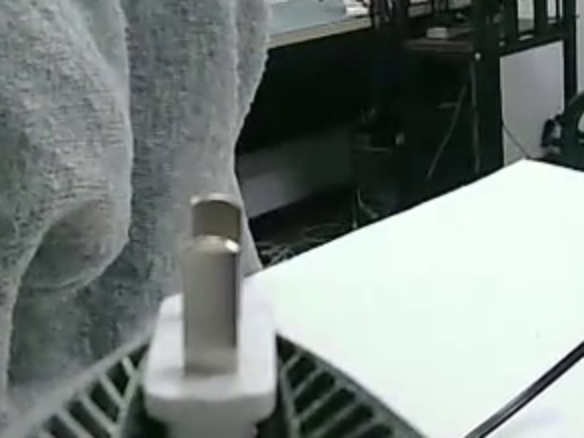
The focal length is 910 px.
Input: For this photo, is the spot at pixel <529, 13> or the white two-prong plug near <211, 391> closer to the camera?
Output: The white two-prong plug near <211, 391>.
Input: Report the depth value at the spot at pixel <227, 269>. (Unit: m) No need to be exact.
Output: 0.11 metres.
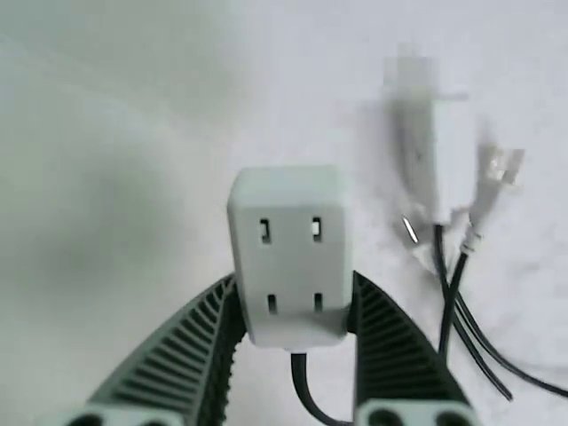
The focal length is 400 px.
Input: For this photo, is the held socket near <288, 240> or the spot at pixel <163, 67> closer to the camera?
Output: The held socket near <288, 240>.
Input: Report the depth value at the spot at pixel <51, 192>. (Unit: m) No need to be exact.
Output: 0.20 metres.
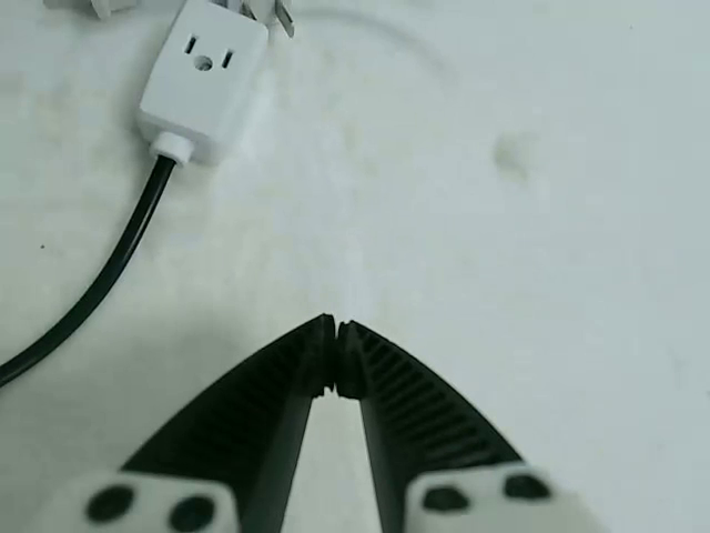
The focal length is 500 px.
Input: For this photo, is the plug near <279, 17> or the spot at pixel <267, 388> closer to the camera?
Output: The spot at pixel <267, 388>.
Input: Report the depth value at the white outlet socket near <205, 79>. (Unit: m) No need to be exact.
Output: 0.16 metres.
